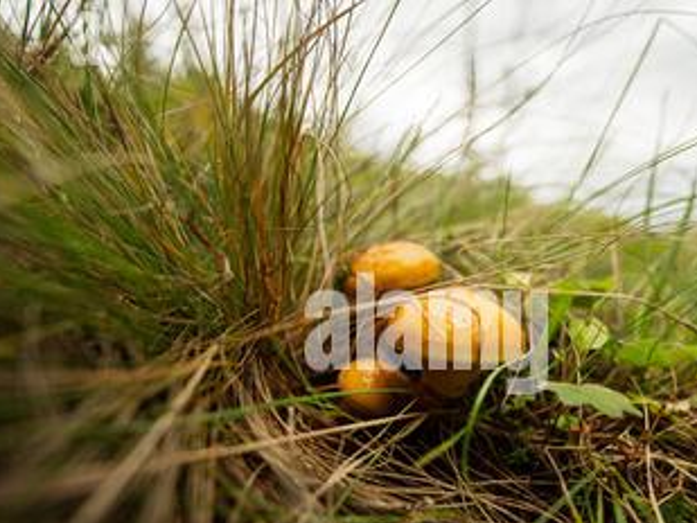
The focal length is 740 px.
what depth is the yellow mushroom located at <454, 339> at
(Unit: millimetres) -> About 308 mm.
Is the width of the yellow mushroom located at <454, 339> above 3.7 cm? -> Yep.
